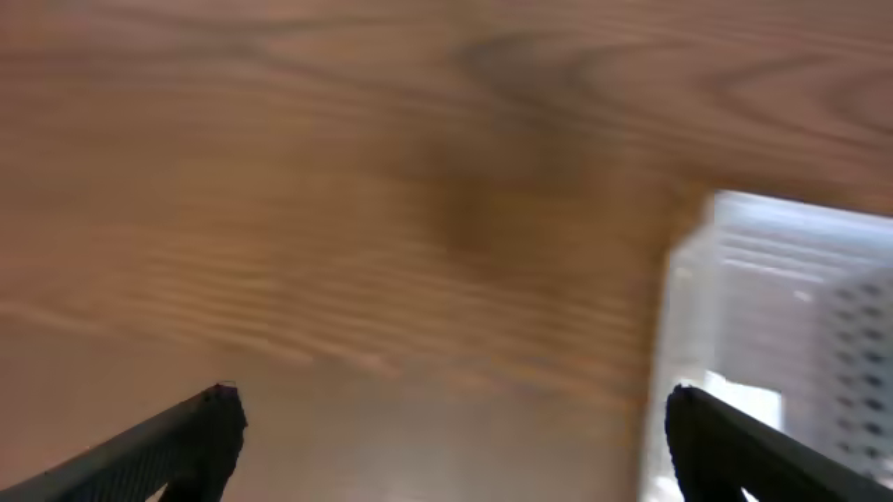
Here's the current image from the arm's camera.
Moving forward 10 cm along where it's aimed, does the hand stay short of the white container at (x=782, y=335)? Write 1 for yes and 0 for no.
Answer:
1
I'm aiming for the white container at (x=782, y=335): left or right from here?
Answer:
right
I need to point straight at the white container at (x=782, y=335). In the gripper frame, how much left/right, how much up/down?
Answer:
right by 22.5 cm, down by 11.3 cm
